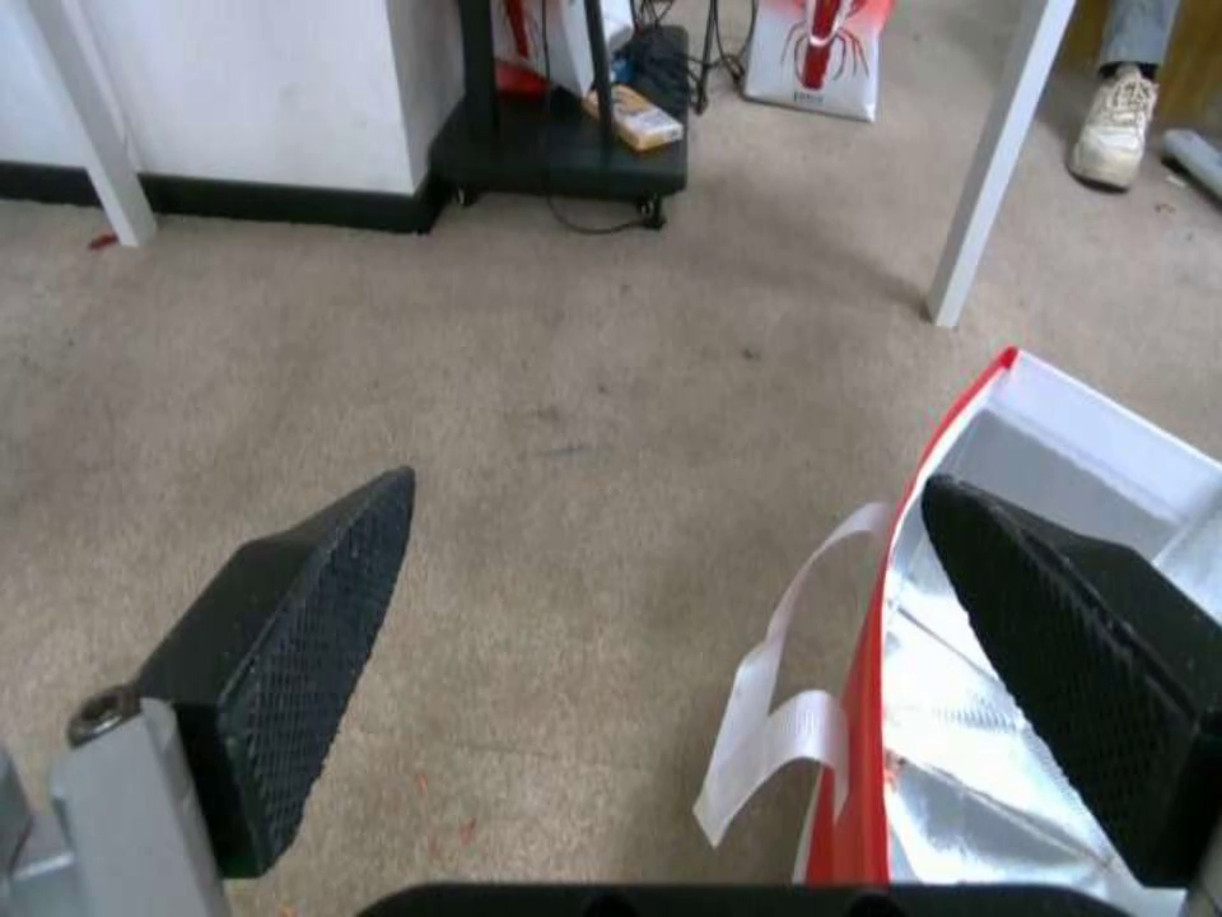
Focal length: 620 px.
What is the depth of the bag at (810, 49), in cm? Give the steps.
Actual size ≈ 25.5 cm
Edge pixels: (752, 40), (877, 60)
Size in the image = √((877 − 752)² + (60 − 40)²) = 127 px
Distance = focal length × actual size ÷ size in the image = 620 × 25.5 ÷ 127 = 124.5 cm
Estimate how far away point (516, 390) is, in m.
0.739
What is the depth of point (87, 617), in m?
0.534
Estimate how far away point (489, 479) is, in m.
0.651
